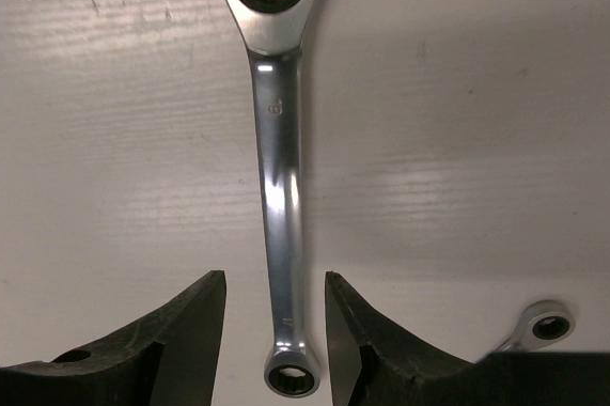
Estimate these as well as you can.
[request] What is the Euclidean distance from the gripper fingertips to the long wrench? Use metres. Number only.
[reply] 0.089
